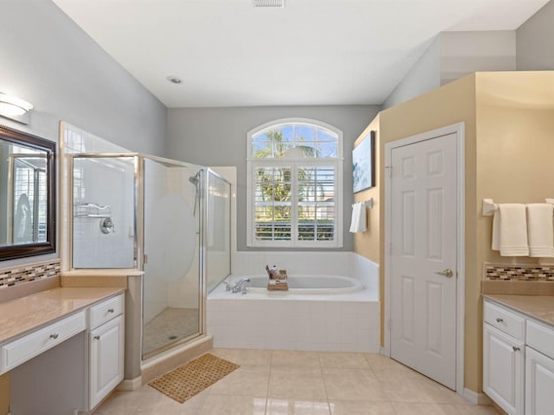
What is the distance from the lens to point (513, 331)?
5.95 ft

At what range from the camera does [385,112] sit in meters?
2.85

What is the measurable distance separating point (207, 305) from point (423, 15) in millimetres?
3235

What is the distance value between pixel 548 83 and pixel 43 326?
11.8 ft

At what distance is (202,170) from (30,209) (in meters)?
1.50

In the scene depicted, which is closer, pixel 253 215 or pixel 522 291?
pixel 522 291

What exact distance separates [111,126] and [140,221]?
3.77 ft

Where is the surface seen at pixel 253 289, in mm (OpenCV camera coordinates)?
(-262, 900, 3152)

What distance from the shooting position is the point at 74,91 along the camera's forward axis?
2348mm

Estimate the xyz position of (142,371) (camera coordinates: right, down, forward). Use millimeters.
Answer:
(-1093, 1338, 2338)

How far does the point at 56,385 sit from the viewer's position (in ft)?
6.02

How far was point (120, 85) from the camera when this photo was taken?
3.02 metres

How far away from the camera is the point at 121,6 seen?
221 cm

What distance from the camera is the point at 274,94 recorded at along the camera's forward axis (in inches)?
148

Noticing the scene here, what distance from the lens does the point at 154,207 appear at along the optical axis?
270 centimetres

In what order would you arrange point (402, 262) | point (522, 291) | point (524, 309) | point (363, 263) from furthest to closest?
point (363, 263), point (402, 262), point (522, 291), point (524, 309)

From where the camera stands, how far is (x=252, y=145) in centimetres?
429

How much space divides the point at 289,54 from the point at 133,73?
5.86ft

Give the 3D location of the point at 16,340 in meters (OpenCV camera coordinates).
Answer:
(-1.23, 0.63, 1.35)

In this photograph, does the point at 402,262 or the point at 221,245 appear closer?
the point at 402,262

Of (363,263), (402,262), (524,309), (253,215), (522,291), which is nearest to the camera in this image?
(524,309)

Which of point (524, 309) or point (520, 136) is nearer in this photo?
point (524, 309)

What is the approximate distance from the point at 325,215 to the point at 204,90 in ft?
7.72
